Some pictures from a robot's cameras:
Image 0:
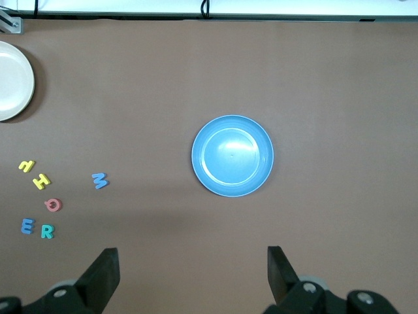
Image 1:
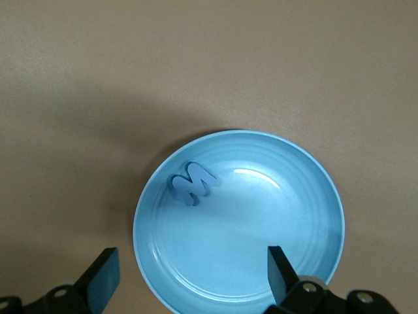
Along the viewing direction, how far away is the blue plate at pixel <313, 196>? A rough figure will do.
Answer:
25 centimeters
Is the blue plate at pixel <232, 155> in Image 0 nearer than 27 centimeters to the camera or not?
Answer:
No
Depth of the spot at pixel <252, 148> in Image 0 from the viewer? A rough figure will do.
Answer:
63 centimeters
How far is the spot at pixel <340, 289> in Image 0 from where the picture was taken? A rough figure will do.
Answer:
63 centimeters
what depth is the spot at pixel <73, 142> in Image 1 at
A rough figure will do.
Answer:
24 centimeters
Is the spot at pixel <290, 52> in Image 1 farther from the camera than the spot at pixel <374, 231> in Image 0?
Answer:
No
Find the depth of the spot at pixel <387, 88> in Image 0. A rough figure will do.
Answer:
63 centimeters
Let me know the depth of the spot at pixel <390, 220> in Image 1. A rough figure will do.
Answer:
26 centimeters
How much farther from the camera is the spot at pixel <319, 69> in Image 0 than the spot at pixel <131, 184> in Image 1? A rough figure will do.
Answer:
38 centimeters
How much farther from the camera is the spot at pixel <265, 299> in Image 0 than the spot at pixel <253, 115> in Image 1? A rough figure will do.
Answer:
39 centimeters
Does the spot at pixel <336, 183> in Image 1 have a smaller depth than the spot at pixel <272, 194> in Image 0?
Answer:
Yes
